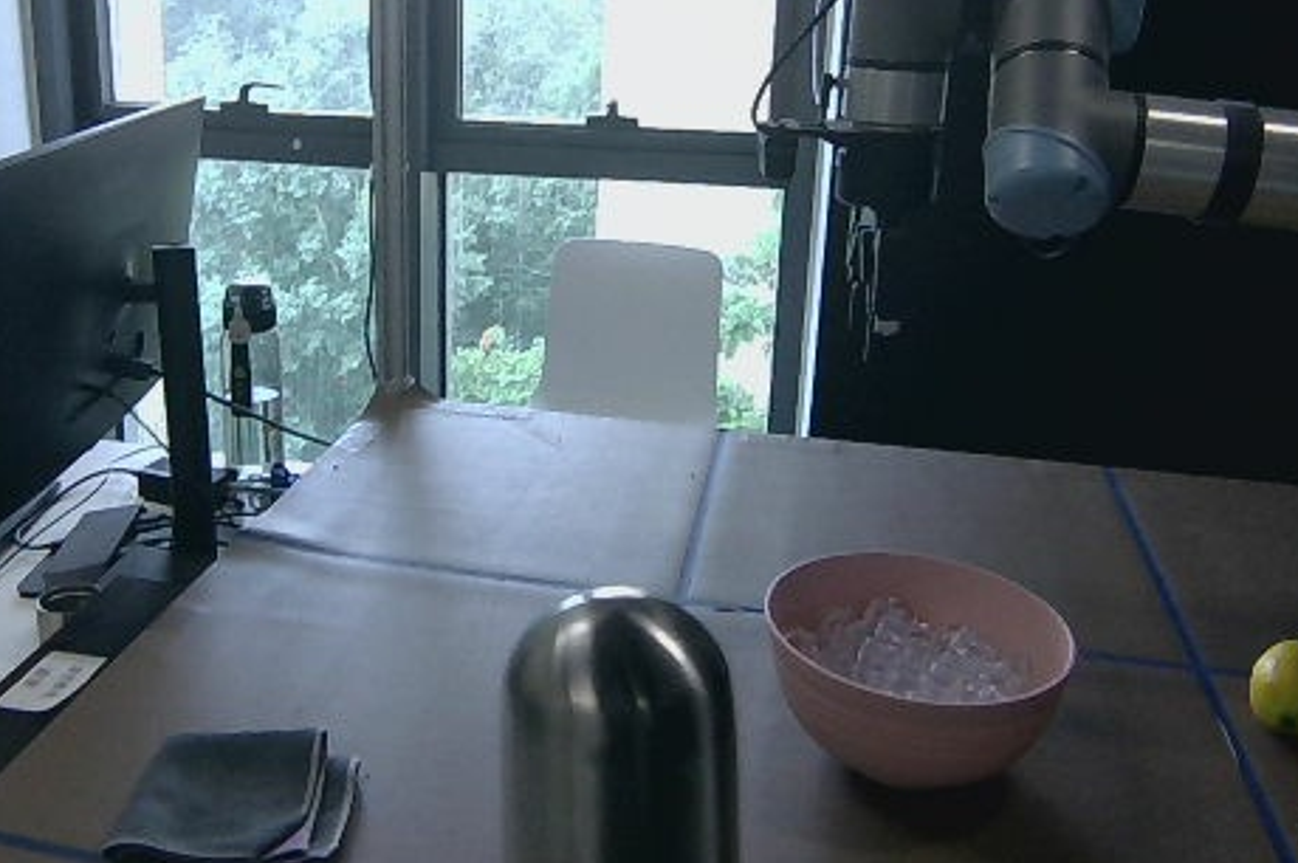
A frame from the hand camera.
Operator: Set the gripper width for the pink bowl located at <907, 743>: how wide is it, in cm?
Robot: It measures about 18.4 centimetres.
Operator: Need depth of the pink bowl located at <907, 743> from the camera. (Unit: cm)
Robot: Estimated at 78.4 centimetres.
